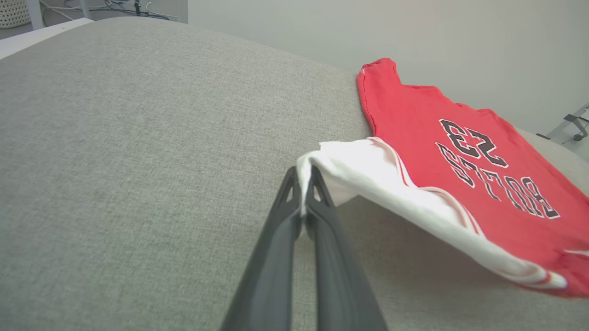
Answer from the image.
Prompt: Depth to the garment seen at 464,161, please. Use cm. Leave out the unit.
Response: 26.7

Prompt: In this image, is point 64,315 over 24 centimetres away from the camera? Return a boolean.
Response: False

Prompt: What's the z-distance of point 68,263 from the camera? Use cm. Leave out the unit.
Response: 11.3

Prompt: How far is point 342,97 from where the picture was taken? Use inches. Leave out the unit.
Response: 11.7

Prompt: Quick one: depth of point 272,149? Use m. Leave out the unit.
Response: 0.199

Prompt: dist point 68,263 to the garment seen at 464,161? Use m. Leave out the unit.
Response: 0.365

